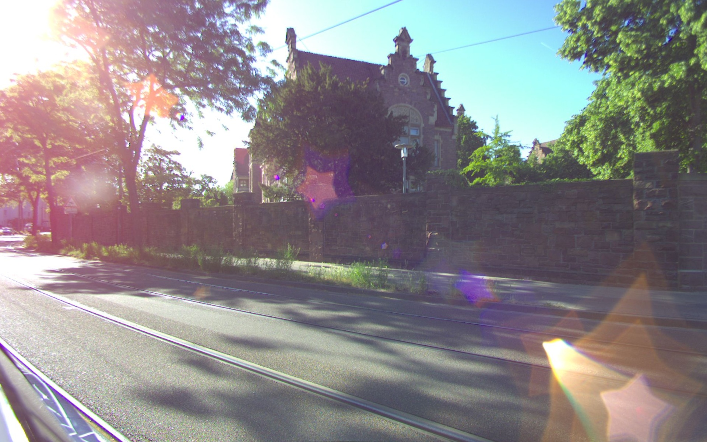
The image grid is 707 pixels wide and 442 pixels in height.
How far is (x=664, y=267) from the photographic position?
291 inches

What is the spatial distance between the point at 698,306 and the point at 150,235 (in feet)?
77.9

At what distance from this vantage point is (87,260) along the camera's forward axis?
59.3 feet

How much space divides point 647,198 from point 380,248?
6729mm

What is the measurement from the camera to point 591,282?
8164 millimetres

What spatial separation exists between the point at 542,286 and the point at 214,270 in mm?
9137

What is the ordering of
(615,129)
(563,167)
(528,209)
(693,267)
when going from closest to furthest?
(693,267), (528,209), (615,129), (563,167)

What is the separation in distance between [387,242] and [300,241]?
12.9 feet

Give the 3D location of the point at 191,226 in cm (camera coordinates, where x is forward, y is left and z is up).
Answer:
(1906, 814, -33)

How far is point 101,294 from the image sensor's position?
8632 millimetres

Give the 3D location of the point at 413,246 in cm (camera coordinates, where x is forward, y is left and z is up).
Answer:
(1100, -197, -78)

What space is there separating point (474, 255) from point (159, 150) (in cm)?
4525

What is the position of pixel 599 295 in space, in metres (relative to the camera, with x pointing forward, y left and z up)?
(7.04, -4.82, -1.41)

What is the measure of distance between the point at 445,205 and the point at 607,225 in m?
3.76

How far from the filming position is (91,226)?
28146 mm

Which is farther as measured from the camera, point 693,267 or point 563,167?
point 563,167

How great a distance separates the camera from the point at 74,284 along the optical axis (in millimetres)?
10177

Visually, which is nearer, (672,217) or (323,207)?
(672,217)

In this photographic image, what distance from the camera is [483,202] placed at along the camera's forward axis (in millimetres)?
9749

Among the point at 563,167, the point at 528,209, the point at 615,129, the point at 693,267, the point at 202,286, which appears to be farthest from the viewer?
the point at 563,167

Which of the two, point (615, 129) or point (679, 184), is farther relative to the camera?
point (615, 129)

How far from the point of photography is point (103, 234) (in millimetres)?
26711

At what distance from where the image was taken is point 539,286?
8074 mm
